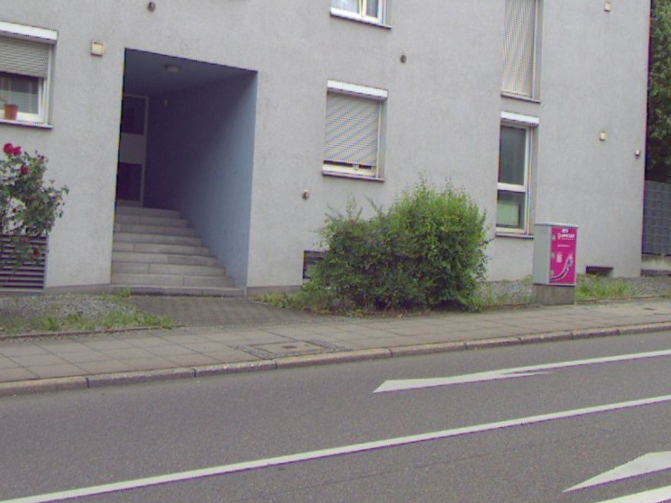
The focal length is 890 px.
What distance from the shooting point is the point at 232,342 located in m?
9.93

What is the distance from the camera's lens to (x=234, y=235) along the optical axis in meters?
15.0

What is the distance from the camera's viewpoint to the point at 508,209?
19447 mm

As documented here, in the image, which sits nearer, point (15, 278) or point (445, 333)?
point (445, 333)

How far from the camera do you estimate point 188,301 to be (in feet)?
41.8

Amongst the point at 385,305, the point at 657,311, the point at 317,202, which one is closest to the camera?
the point at 385,305

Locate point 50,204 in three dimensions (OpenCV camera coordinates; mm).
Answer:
(-3515, -554, 10608)

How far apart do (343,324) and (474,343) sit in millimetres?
1647

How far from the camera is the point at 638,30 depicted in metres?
21.4

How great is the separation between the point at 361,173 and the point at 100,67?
5390 mm

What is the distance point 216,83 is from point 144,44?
7.80 feet

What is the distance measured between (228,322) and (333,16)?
687 centimetres

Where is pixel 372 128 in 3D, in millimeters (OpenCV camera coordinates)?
(668, -2200, 16678)

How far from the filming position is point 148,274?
14.1 meters

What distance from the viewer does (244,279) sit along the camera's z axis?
1487 centimetres

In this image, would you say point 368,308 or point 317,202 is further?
point 317,202

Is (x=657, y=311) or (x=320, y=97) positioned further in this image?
(x=320, y=97)

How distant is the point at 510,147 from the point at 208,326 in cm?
1037

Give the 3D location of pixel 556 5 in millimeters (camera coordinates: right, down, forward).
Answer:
(4670, -5096, 19698)

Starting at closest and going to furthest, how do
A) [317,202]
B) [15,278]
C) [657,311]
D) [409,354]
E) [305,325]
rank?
[409,354] → [305,325] → [15,278] → [657,311] → [317,202]

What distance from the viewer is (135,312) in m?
11.4

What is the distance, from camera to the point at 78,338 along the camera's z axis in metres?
9.55

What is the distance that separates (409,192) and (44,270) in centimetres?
568
